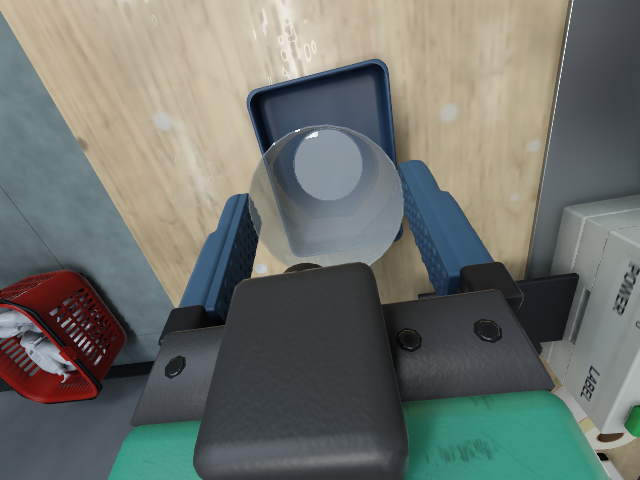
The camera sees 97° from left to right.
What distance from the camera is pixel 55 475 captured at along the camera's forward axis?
124.6 cm

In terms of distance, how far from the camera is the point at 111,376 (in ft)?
5.505

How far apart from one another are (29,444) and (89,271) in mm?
911

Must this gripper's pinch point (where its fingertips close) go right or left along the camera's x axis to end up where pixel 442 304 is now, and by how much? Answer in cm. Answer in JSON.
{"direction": "right", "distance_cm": 2.3}

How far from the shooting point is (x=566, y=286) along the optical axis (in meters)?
0.246

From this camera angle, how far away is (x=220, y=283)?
0.288ft

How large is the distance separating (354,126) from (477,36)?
10.1cm

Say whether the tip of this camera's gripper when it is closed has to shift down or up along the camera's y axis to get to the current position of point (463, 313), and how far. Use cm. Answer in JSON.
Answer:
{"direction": "down", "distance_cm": 3.5}

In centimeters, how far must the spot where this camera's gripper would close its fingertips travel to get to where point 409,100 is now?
14.2

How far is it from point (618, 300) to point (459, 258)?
230mm

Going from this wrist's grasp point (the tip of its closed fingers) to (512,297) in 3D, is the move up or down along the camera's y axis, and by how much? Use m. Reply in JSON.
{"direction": "down", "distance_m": 0.033}

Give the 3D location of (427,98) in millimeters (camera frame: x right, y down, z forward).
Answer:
(82, -108, 216)

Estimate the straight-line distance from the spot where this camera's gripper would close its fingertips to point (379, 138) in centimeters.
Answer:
12.7

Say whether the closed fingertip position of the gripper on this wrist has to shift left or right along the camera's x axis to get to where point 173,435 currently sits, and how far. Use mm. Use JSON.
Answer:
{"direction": "left", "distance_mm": 28}

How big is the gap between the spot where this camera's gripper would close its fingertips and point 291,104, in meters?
0.127

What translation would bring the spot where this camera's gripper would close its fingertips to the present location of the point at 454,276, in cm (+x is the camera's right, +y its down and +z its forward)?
(3.3, 3.0, -5.4)

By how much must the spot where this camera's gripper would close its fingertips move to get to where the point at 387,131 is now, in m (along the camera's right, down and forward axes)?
(0.049, -0.062, 0.089)

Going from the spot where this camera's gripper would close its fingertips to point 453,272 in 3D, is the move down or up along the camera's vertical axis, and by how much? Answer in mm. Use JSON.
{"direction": "down", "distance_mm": 29}

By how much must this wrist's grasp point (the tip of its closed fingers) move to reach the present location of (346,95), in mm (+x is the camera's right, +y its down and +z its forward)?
(18, -89, 88)

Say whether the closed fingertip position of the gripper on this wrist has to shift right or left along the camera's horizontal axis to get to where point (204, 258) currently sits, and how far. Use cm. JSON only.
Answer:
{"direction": "left", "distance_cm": 4.2}
